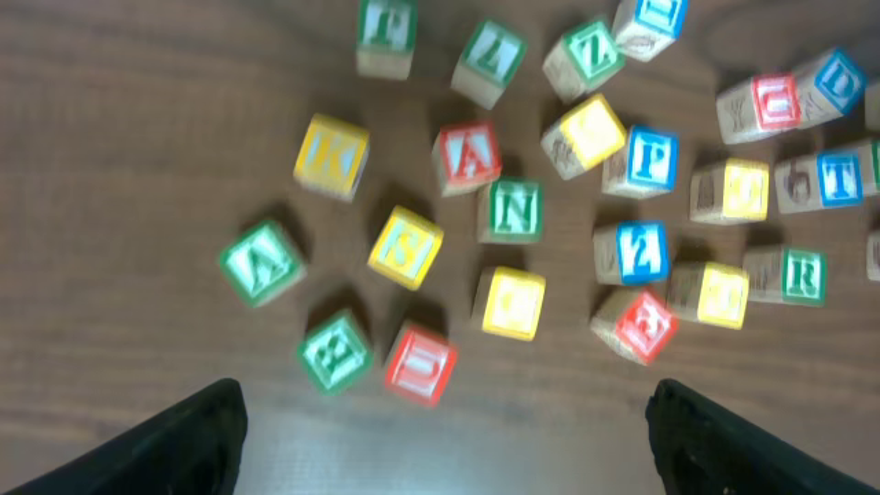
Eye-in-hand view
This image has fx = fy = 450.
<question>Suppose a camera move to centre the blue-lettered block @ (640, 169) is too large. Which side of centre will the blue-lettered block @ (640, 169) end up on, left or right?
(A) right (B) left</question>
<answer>(B)</answer>
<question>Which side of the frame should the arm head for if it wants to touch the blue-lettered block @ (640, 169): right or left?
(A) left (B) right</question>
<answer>(B)</answer>
